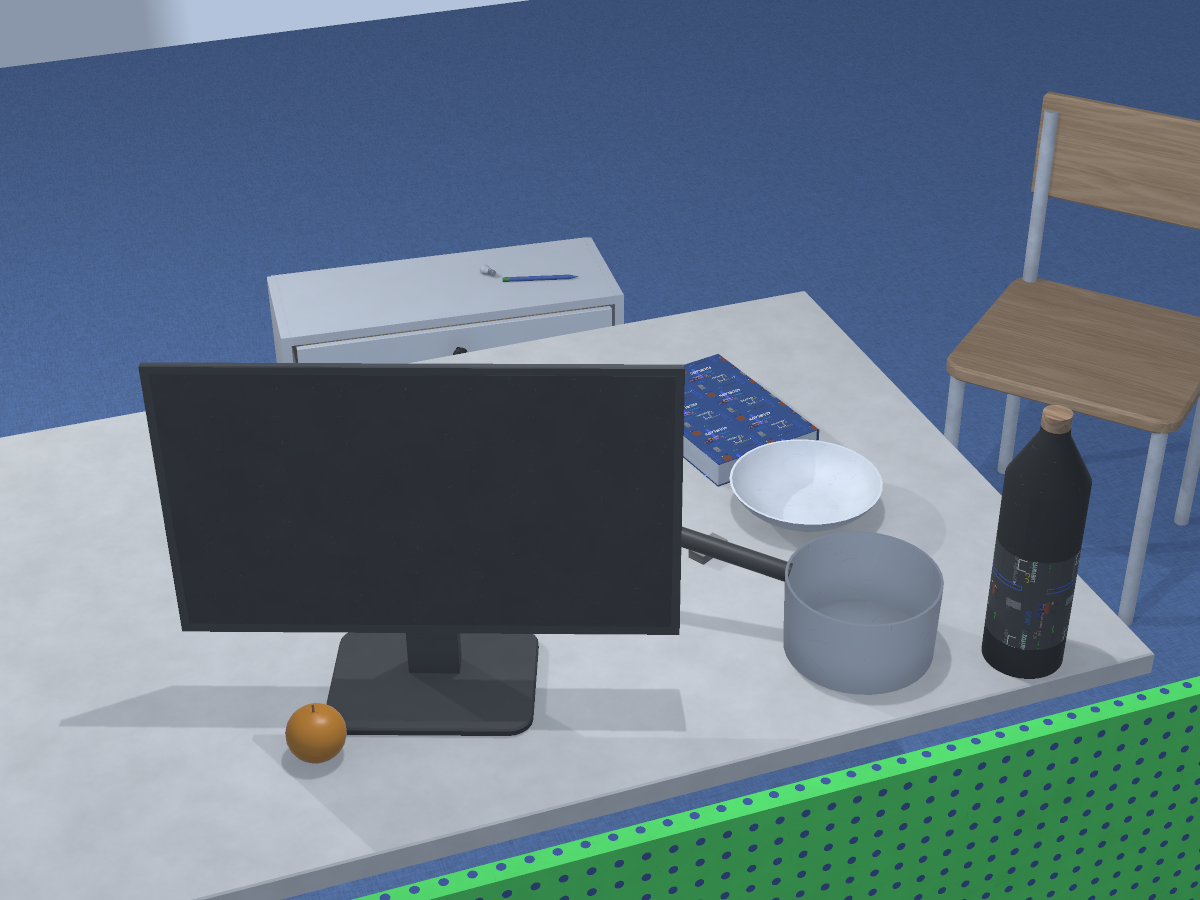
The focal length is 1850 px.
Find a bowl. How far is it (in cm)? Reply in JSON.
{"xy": [806, 484], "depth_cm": 230.4}
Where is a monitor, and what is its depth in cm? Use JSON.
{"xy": [423, 519], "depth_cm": 187.3}
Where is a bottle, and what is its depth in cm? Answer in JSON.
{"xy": [1037, 552], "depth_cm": 190.5}
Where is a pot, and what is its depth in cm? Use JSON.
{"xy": [850, 594], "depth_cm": 210.5}
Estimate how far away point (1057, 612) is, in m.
1.951
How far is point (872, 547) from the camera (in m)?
2.068
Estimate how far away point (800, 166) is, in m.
5.271
